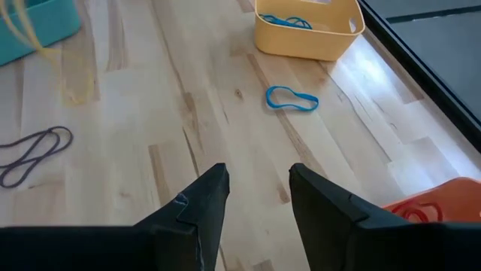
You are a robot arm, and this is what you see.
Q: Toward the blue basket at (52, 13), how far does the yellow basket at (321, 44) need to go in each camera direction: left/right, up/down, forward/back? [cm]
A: left 35.5 cm, up 2.8 cm, back 3.0 cm
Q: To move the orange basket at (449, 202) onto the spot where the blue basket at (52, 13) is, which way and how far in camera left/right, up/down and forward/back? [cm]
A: left 45.9 cm, up 22.6 cm, forward 6.0 cm
